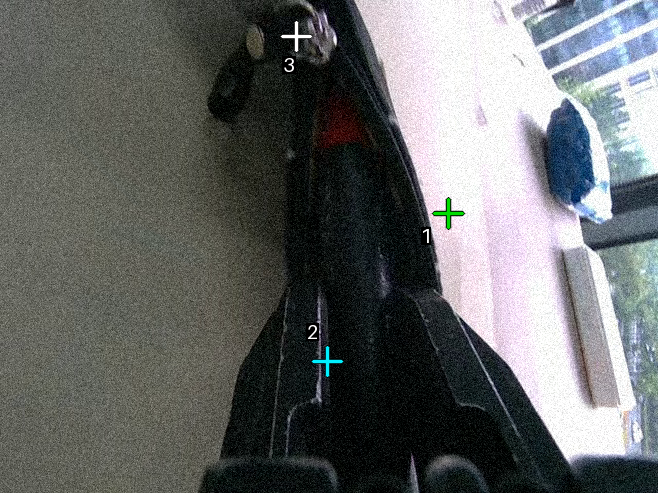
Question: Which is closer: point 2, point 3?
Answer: point 2

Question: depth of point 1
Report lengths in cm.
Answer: approx. 25.1 cm

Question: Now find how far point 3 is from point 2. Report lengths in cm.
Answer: approx. 8.2 cm

